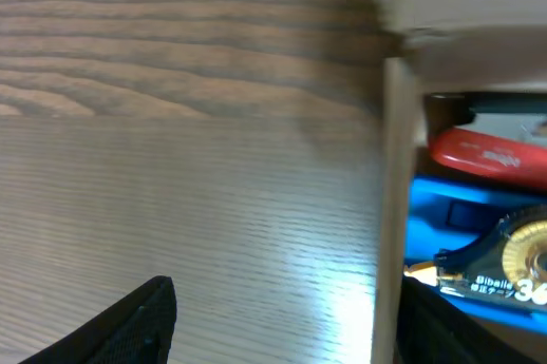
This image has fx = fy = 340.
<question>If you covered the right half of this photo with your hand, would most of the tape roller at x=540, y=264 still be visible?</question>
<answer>No.</answer>
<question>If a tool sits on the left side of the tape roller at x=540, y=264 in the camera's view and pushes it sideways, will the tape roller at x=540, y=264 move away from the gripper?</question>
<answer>Yes.</answer>
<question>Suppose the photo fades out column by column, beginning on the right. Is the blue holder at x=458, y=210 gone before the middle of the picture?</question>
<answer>Yes.</answer>
